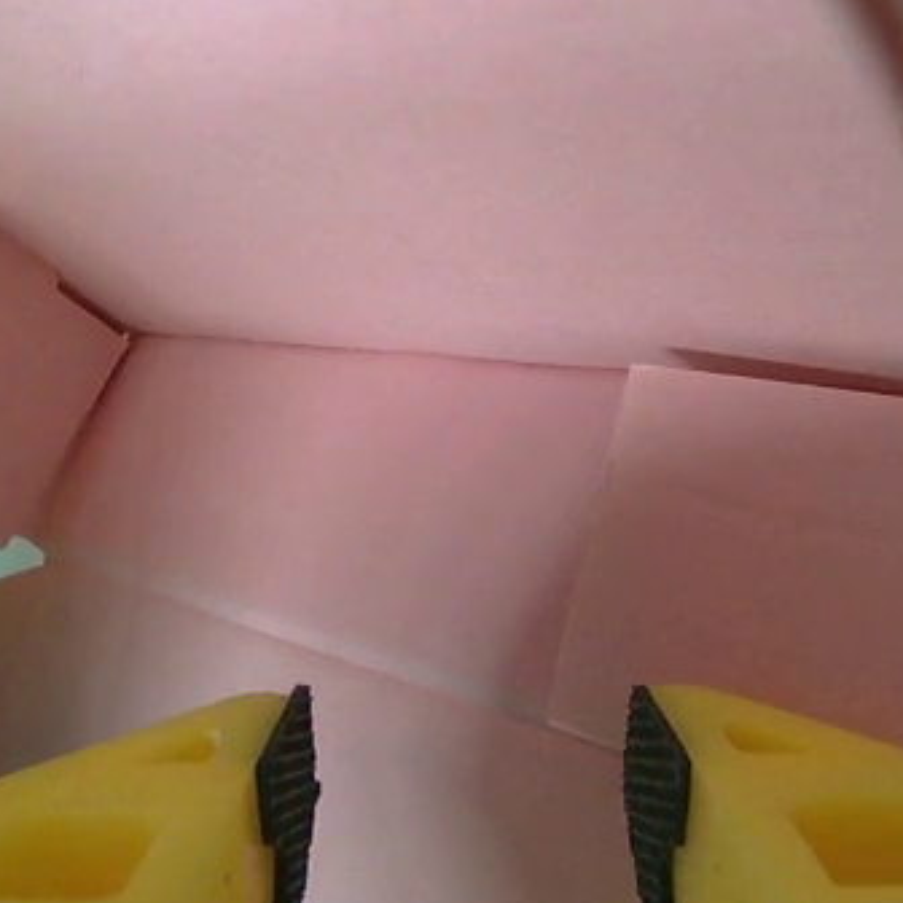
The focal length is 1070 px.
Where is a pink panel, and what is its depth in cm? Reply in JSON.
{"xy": [372, 477], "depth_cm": 14.2}
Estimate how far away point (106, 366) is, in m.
0.187
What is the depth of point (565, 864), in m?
0.109
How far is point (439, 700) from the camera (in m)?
0.124
